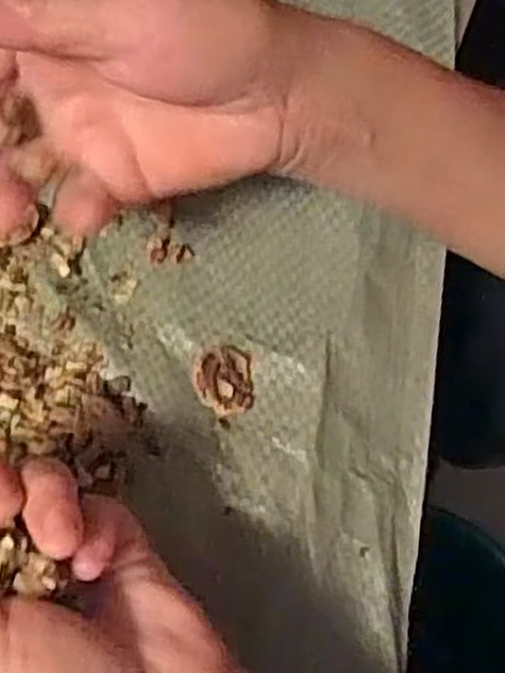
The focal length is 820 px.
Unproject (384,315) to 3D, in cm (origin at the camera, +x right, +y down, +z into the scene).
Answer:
(5.8, -0.9, 36.5)

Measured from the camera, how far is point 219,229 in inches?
14.70

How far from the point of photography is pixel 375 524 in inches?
13.15

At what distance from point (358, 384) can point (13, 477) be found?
16.4 centimetres

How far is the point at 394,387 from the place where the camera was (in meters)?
0.36

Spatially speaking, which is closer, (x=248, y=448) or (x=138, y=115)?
(x=138, y=115)

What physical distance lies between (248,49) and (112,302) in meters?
0.14

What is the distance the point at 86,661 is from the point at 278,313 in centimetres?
18.2

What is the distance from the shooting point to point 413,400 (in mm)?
361

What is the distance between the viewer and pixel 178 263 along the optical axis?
36.3cm

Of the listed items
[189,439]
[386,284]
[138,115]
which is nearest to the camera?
[138,115]

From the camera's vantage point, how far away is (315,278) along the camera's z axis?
36.5cm

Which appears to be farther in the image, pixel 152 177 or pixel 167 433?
pixel 167 433

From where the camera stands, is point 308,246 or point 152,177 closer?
point 152,177

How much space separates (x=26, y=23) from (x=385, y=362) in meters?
0.20

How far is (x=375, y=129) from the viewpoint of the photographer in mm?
296

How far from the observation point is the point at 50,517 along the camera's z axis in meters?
0.23

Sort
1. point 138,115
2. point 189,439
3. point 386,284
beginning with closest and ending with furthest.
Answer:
point 138,115
point 189,439
point 386,284

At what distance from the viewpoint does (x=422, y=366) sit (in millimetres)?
365

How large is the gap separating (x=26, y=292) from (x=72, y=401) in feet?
0.18

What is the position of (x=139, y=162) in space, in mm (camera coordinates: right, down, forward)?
(-40, -61, 293)

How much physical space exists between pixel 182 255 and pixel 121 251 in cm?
2.7

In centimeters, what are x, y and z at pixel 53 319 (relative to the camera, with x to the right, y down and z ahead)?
(-8.4, -0.7, 34.4)
